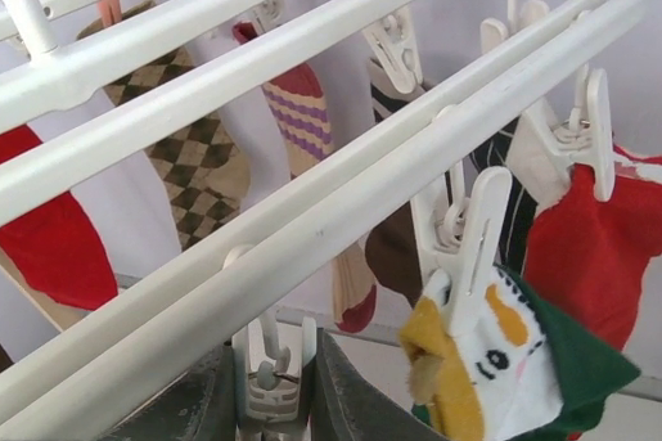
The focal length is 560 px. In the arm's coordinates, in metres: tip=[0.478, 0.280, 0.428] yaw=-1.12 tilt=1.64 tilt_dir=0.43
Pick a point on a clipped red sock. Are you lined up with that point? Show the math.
Clipped red sock: pixel (595, 241)
Where the gripper would land if it went straight down: (275, 343)
Error right in the picture ≈ 0.131 m
Error up in the picture ≈ 0.105 m
Picture right, in the arm's axes = (cos(yaw), sin(yaw)) = (cos(-1.12), sin(-1.12)) = (0.436, -0.900)
Picture up, in the arm's axes = (-sin(yaw), cos(yaw)) = (0.900, 0.436)
Move = error right × picture right + error up × picture up = 0.131 × (0.436, -0.900) + 0.105 × (0.900, 0.436) = (0.152, -0.072) m
Goal = tip + move = (0.478, 0.280) + (0.152, -0.072) = (0.630, 0.208) m
Distance to move = √(0.152² + (-0.072)²) = 0.168 m
Lined up (within 0.02 m)? 0.168 ≥ 0.02, so no
